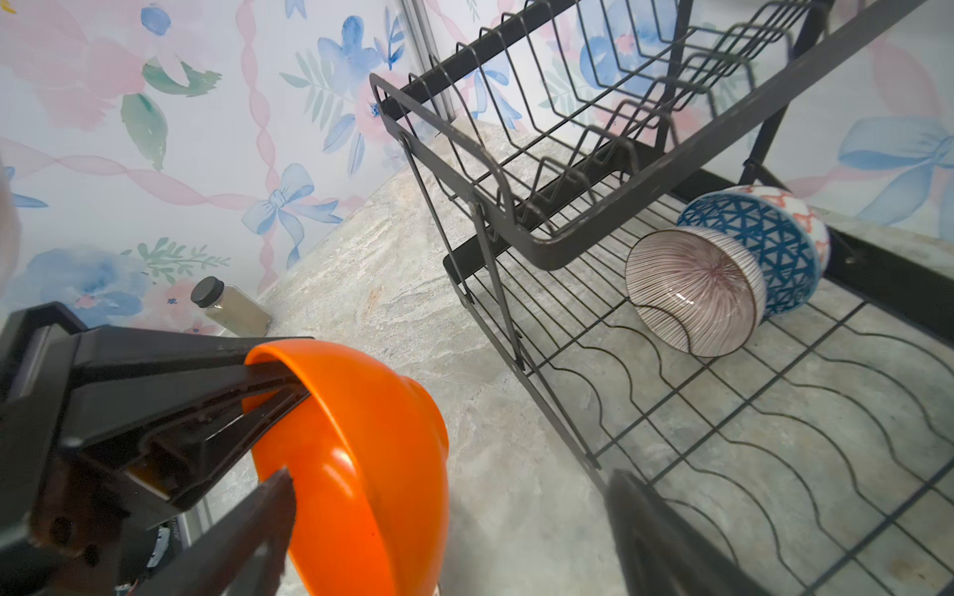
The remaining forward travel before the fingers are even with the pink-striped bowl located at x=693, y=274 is 23.4 cm.
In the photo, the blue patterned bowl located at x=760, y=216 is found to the right of the gripper.
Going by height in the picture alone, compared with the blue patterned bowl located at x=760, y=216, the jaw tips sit lower.
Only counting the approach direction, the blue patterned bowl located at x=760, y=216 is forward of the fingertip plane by 19.8 cm.
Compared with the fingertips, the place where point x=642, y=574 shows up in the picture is lower.
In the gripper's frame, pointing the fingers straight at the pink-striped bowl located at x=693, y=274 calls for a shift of 23.8 cm right and 3.8 cm down.
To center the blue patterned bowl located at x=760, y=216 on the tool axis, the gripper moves 24.7 cm right and 2.3 cm up.
